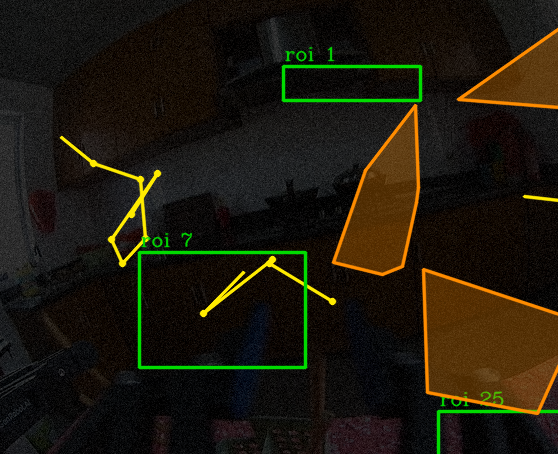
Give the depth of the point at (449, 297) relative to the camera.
Maybe 1.21 m.
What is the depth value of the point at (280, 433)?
Depth: 0.21 m.
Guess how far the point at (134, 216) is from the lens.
Maybe 2.02 m.
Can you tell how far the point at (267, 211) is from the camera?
Maybe 1.83 m.
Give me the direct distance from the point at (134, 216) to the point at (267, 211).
About 1.12 m.
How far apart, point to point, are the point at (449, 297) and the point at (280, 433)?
Best guess: 1.35 m.
